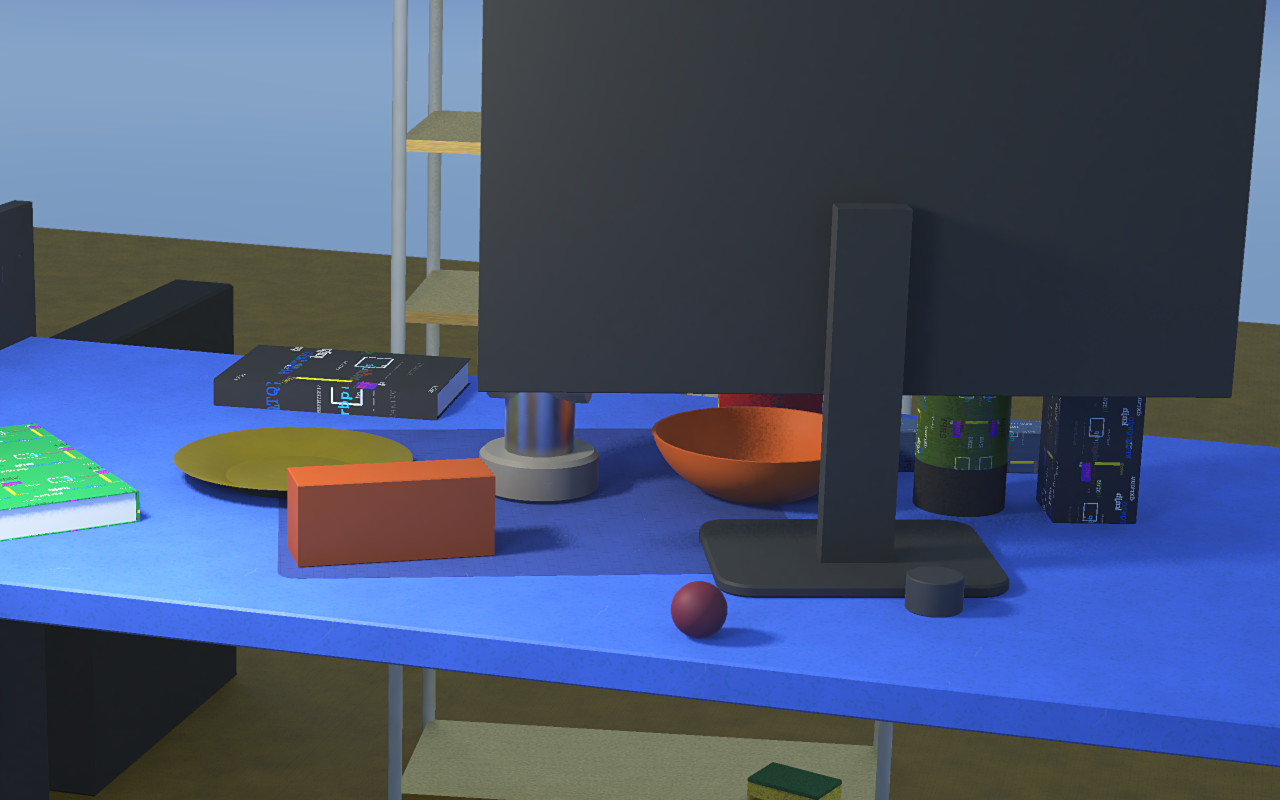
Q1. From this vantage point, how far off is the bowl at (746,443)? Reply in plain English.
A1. The depth of the bowl at (746,443) is 2.23 m.

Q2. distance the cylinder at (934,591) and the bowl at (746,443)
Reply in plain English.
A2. The distance of the cylinder at (934,591) from the bowl at (746,443) is about 0.40 m.

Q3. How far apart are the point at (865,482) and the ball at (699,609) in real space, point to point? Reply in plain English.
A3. The actual distance between the point at (865,482) and the ball at (699,609) is close to 0.21 m.

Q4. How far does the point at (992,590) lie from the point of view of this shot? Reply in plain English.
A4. The point at (992,590) lies at roughly 1.91 m from the camera.

